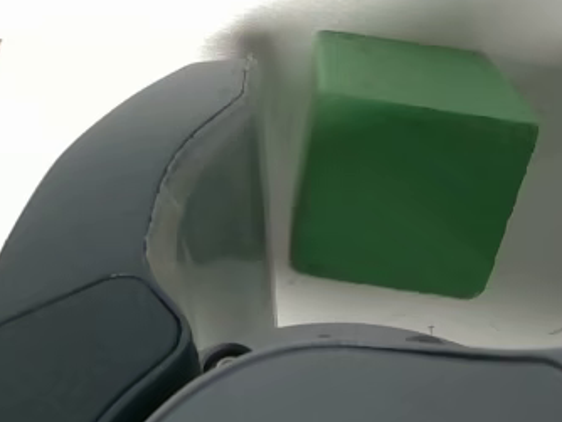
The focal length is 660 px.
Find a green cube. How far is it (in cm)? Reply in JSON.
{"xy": [411, 165], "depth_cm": 12.2}
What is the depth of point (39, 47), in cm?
16.2
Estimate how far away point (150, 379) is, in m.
0.064
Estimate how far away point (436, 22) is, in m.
0.151
